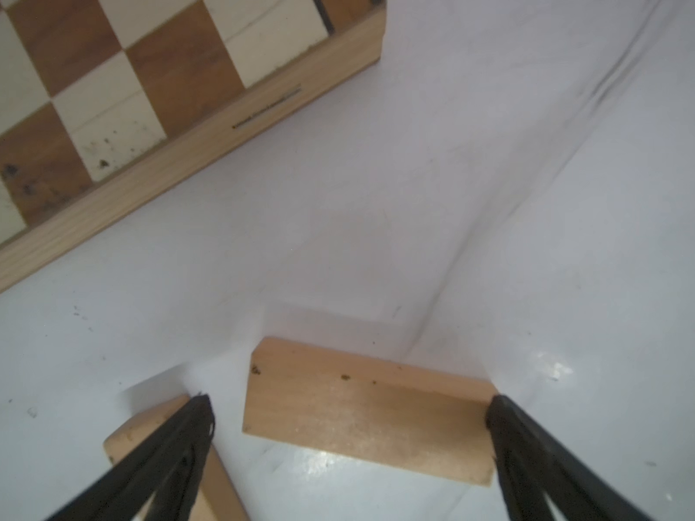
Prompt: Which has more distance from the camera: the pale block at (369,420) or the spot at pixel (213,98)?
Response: The pale block at (369,420).

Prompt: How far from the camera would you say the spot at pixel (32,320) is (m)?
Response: 0.123 m.

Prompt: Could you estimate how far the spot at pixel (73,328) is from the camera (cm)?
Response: 12.2 cm.

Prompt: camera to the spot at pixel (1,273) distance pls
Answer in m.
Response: 0.108 m.

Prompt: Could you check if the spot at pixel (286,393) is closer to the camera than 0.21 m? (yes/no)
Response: Yes.

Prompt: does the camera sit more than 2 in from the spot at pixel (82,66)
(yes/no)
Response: Yes.

